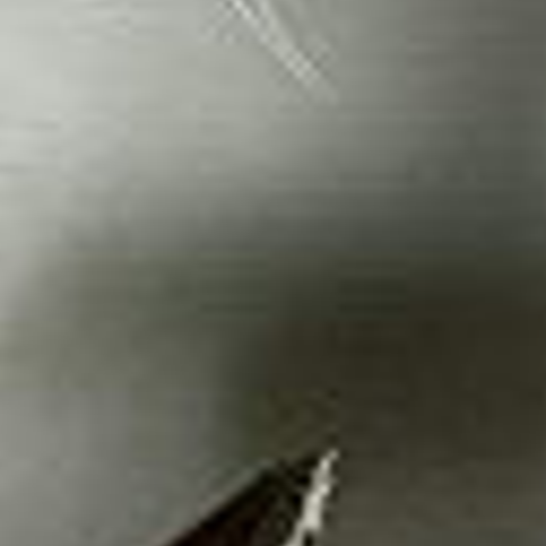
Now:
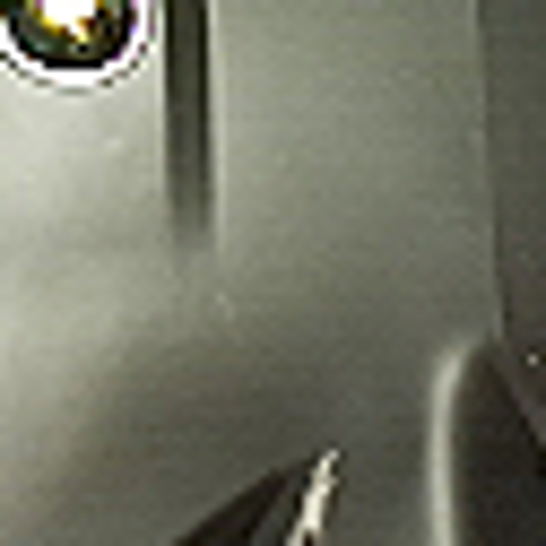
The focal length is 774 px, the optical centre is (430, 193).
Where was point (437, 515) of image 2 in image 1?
out of view
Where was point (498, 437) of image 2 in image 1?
out of view
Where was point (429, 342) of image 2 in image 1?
out of view
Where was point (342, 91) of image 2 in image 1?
out of view
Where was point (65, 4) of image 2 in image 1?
out of view
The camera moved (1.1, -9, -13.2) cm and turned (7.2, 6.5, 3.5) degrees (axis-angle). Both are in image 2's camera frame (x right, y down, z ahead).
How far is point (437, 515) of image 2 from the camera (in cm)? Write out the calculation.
Same point in image 1: out of view, so can't triangulate
Depth by eye ≈ 30.8 cm
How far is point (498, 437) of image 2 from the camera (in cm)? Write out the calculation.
Same point in image 1: out of view, so can't triangulate
Depth by eye ≈ 30.5 cm
